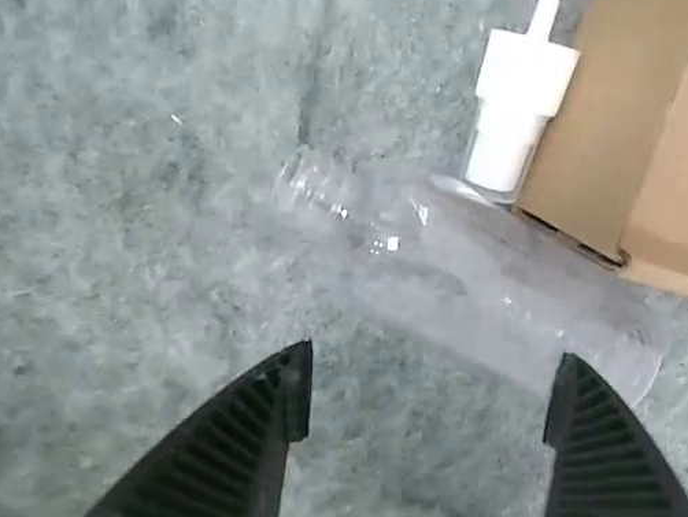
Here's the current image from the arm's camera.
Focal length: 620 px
Judge whether the grey mat located at <96, 141> lies more than 10 inches away from the camera. (yes/no)

No

Judge whether point <651, 505> lies more than 2 inches away from the camera. (yes/no)

Yes

Judge whether point <602, 451> lies more than 8.2 inches away from the camera. (yes/no)

No

Judge whether point <296, 152> lies more than 4 inches away from the camera. (yes/no)

Yes

Judge whether point <627, 309> lies more than 21 inches away from the camera. (yes/no)

No

Judge whether point <455, 362> lies more than 5 inches away from the camera. (yes/no)

Yes

